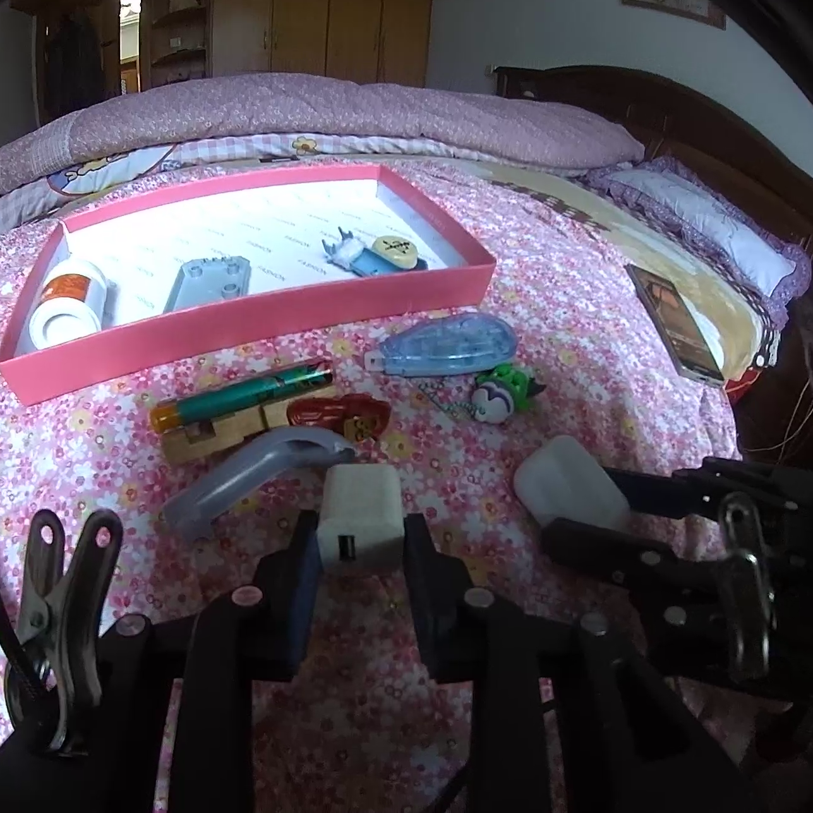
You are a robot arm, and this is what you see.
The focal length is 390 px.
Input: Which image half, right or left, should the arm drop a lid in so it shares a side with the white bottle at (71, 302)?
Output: Left.
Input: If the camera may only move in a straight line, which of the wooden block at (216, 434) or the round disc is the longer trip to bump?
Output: The round disc.
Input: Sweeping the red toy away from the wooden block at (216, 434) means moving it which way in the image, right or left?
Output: Right.
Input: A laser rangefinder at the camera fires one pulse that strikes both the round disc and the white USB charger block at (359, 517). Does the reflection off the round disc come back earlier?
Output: No.
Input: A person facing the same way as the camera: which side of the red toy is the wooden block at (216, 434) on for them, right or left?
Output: Left.
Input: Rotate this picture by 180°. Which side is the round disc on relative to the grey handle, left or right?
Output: Left.
